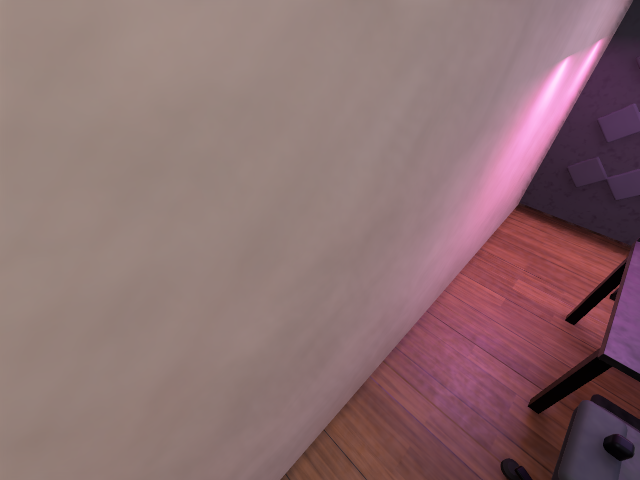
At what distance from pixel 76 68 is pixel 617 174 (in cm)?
343.6

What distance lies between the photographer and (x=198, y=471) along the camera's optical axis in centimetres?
74.3

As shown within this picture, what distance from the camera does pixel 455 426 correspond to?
1.629 m

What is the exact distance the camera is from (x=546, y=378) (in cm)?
182.5

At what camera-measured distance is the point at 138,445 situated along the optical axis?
20.37 inches

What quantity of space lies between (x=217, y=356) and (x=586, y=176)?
3282mm

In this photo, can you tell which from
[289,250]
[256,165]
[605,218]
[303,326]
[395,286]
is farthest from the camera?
[605,218]

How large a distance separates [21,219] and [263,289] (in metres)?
0.361

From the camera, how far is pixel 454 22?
1.900 feet

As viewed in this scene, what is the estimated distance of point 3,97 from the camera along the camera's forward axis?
0.211m

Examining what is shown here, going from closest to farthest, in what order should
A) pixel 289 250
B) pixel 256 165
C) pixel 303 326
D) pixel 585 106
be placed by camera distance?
pixel 256 165 → pixel 289 250 → pixel 303 326 → pixel 585 106

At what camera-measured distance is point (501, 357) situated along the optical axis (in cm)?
192.7

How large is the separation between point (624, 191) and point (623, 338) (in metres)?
1.858

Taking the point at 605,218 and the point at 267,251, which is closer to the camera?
the point at 267,251

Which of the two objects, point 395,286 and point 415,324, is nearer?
point 395,286

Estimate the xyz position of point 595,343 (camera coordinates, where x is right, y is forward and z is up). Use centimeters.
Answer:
(193.0, 200.1, -72.5)

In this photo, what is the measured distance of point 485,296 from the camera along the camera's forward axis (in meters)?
2.299

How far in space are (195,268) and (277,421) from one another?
0.827 metres

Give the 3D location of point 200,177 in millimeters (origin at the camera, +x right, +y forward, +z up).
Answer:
(-147, 351, 77)

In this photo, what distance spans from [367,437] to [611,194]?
2.824 meters

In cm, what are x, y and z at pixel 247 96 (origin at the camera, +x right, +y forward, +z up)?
(-8.7, 34.4, 17.3)

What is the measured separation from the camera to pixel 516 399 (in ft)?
5.689

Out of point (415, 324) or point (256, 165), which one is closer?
point (256, 165)
